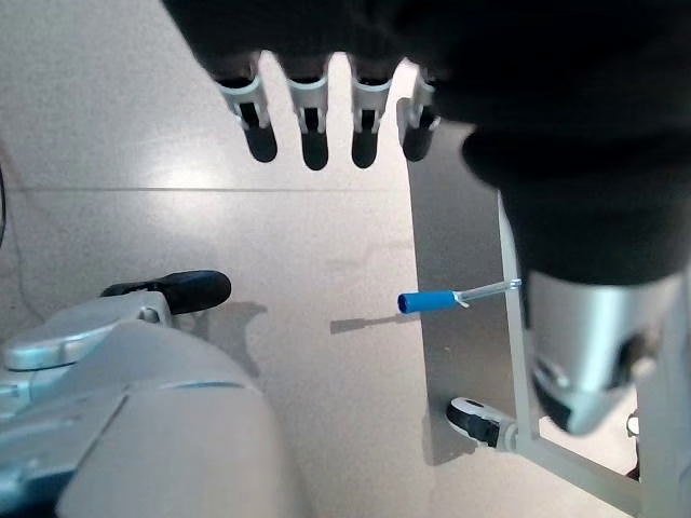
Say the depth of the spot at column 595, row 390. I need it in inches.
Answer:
3.8 in
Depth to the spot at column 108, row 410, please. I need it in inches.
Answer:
5.4 in
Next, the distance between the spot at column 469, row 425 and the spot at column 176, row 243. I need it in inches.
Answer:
28.3 in
